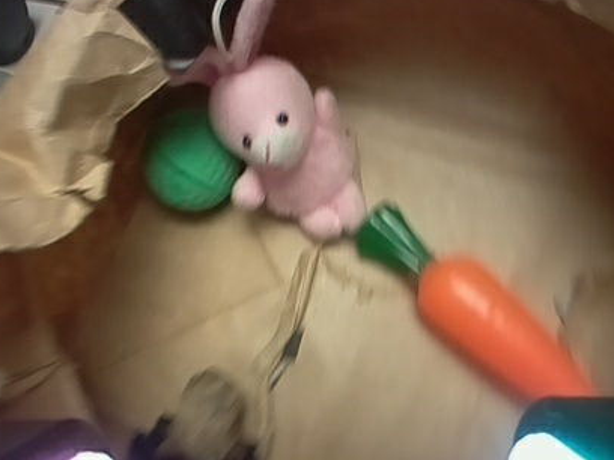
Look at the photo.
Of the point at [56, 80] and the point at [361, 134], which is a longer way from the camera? The point at [361, 134].
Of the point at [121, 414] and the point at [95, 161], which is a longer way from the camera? The point at [121, 414].
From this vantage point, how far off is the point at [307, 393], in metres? 0.214 m.
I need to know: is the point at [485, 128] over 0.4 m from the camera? No.
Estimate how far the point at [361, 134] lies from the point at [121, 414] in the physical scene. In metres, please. 0.172 m.
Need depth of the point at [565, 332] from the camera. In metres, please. 0.216 m.
